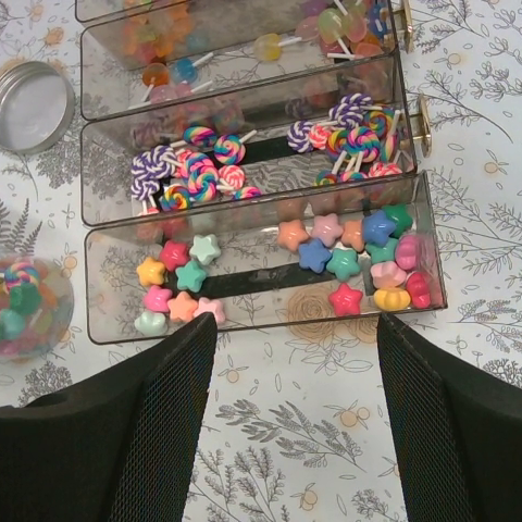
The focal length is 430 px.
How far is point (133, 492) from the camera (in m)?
0.076
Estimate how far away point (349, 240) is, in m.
0.300
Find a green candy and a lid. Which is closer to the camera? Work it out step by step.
Green candy: pixel (24, 296), depth: about 31.3 cm
Lid: pixel (29, 113), depth: about 39.3 cm
Compare the depths: 31.3 < 39.3
Closer to the camera: green candy
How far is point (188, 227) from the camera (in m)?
0.306
